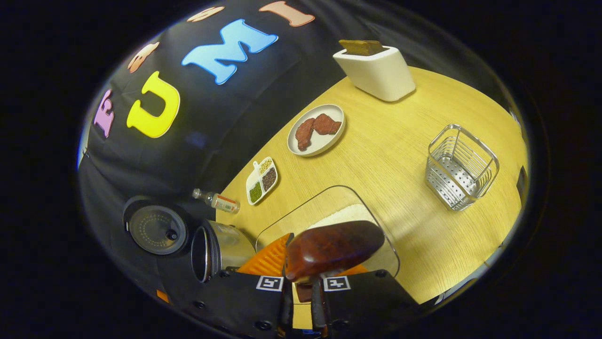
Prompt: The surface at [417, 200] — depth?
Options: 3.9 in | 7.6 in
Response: 7.6 in

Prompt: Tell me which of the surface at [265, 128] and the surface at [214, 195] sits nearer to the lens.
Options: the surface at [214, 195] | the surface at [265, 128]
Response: the surface at [214, 195]

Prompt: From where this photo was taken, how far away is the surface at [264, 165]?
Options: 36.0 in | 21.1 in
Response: 21.1 in

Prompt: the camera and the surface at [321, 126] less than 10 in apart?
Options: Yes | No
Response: No

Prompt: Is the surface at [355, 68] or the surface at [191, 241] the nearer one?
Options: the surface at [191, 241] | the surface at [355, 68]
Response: the surface at [355, 68]

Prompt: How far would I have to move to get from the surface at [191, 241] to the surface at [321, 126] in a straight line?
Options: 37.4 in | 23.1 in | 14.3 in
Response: 23.1 in

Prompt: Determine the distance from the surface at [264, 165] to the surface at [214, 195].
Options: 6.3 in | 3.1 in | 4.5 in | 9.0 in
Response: 9.0 in

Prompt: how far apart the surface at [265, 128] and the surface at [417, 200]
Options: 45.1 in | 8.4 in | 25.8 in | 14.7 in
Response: 25.8 in

